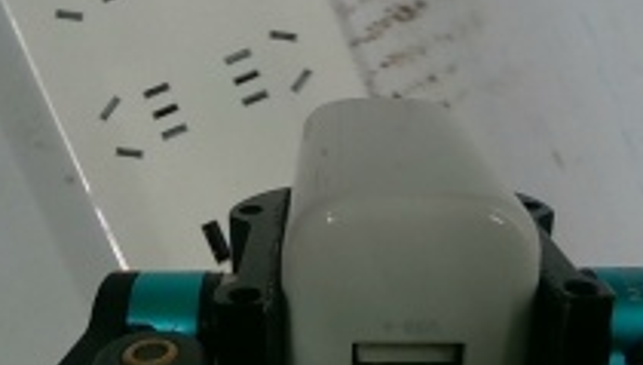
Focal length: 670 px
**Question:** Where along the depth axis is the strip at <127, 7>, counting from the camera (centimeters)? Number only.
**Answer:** 19.0

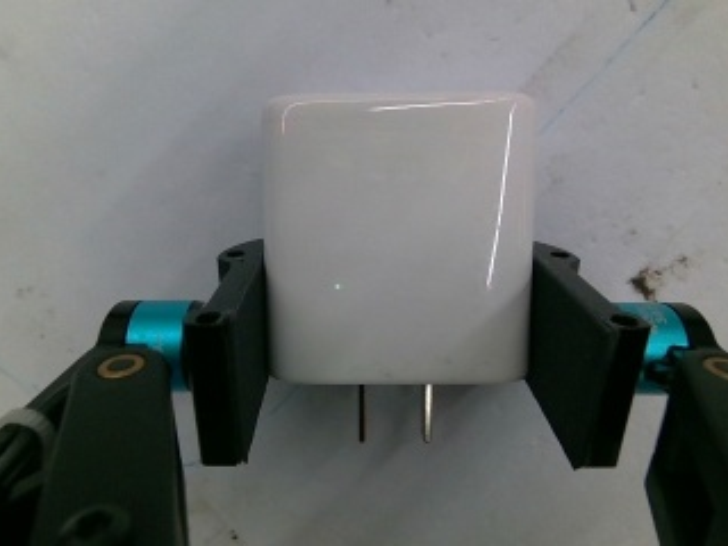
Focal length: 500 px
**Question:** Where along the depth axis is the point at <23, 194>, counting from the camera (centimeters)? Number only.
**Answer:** 10.8

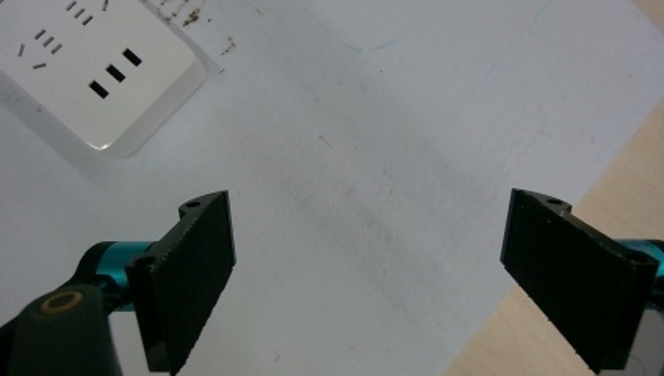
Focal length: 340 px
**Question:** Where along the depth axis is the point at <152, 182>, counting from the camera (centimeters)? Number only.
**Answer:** 23.4

